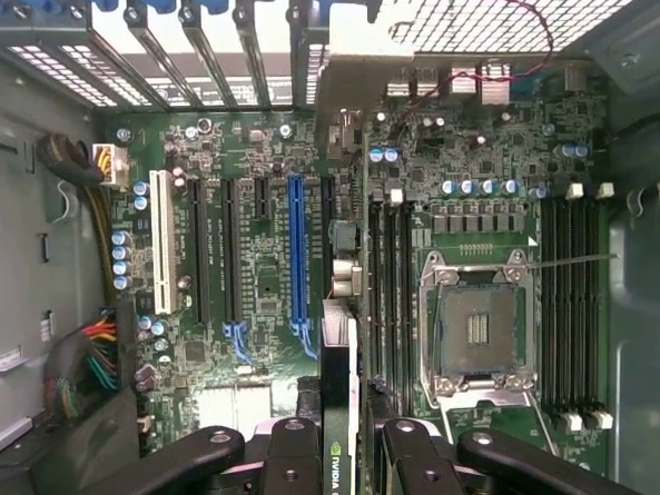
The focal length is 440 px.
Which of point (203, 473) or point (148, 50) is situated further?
point (148, 50)

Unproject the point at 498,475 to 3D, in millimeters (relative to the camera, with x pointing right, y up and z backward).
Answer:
(36, -48, -92)

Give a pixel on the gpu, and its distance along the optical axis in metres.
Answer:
(342,363), 0.126 metres

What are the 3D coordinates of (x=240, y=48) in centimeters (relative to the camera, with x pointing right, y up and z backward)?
(-3.9, 8.6, -18.9)

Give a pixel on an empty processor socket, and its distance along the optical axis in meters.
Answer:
(479, 329), 0.286 meters

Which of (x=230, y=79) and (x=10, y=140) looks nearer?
(x=10, y=140)

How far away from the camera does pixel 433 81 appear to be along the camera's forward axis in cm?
26.5

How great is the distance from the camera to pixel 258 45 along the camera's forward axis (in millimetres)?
187

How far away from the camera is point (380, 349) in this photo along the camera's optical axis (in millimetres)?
280

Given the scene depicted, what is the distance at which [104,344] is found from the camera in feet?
0.791

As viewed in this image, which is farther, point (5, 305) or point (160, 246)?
point (160, 246)

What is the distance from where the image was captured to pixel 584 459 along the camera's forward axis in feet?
0.964

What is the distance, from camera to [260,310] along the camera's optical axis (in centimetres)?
27.6

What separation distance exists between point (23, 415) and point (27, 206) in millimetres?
95

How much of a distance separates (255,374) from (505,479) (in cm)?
20.5

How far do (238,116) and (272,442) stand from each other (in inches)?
8.69

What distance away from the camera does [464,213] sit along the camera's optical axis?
0.283m

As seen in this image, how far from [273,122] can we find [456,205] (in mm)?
128

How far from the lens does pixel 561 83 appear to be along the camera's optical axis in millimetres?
271
